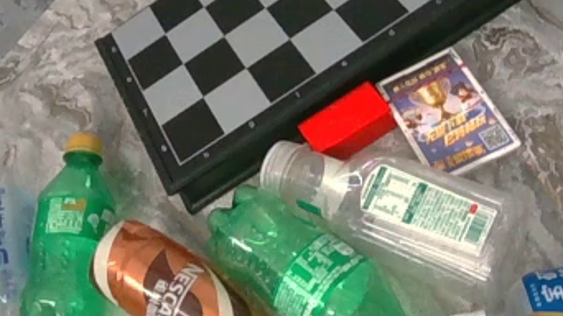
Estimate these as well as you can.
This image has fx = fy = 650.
With x increasing rightward, is the step dx from the small card seen at <456, 130> to the image centre positive? Answer: no
Reading this image like a line of Arabic text, which would you reach first, the small card seen at <456, 130> or the red block seen at <353, 120>? Answer: the small card
